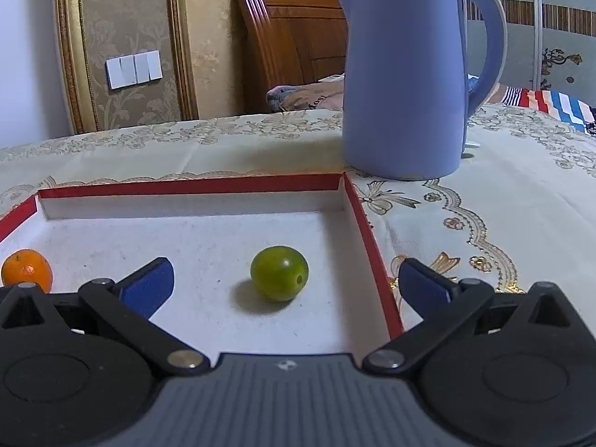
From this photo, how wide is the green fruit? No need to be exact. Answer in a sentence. The real width of the green fruit is roughly 3 centimeters.
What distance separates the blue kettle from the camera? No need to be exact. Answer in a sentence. The blue kettle is at a depth of 32 centimeters.
